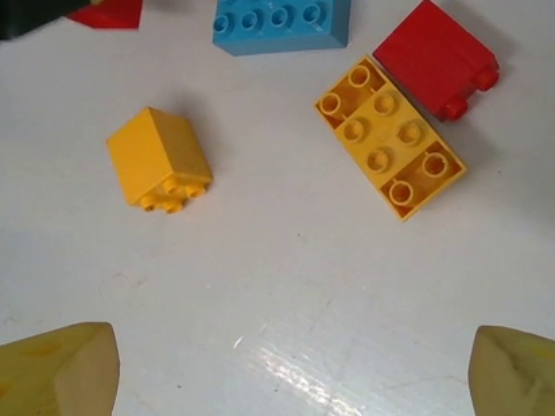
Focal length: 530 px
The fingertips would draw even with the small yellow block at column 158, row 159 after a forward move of 152 millimeters.
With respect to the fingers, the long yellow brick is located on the right.
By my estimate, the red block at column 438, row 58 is 207 millimeters from the camera.
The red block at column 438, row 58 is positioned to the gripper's right.
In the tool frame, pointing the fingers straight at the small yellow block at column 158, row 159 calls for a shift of 63 millimeters to the left and 38 millimeters down.
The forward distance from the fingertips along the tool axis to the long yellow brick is 121 millimeters.
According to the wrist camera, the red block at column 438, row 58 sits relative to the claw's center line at 15 millimeters up.
